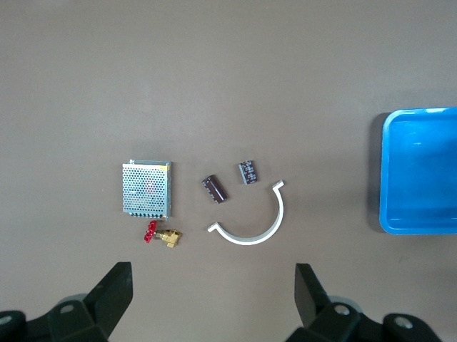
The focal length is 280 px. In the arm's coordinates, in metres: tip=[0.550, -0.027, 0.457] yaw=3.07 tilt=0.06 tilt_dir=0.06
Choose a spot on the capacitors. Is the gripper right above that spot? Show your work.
Capacitors: pixel (214, 189)
Going straight down, the gripper lands at: (238, 181)
Offset right in the picture ≈ -0.053 m
Offset up in the picture ≈ -0.015 m
Picture right, in the arm's axes = (cos(yaw), sin(yaw)) = (cos(3.07), sin(3.07)) = (-0.997, 0.072)
Picture up, in the arm's axes = (-sin(yaw), cos(yaw)) = (-0.072, -0.997)
Move = offset right · picture right + offset up · picture up = -0.053 · (-0.997, 0.072) + (-0.015) · (-0.072, -0.997) = (0.054, 0.011) m
Target = tip + move = (0.550, -0.027) + (0.054, 0.011) = (0.604, -0.016) m
Length of the move = √(0.054² + 0.011²) = 0.055 m
Lined up (within 0.02 m)? 0.055 ≥ 0.02, so no
